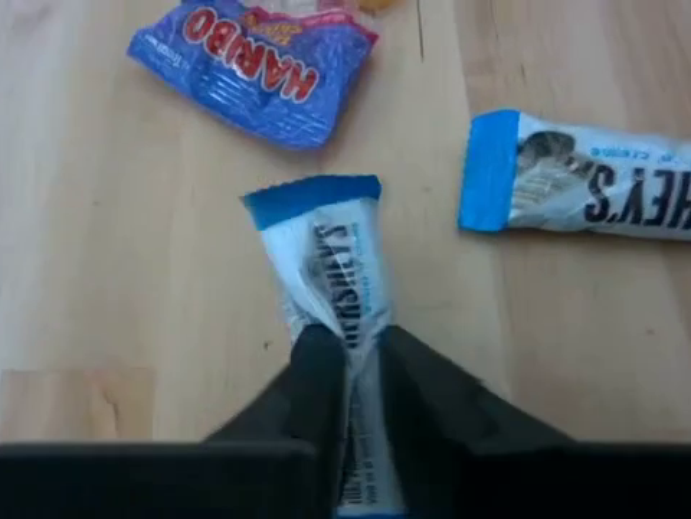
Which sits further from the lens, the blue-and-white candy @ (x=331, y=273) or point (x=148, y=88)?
point (x=148, y=88)
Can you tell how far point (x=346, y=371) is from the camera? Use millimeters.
about 86 mm
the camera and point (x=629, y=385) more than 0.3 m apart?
no
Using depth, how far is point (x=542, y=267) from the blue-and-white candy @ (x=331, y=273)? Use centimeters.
about 5.6 cm
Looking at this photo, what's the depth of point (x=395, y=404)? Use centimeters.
about 8.6 cm
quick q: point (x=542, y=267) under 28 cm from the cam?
yes
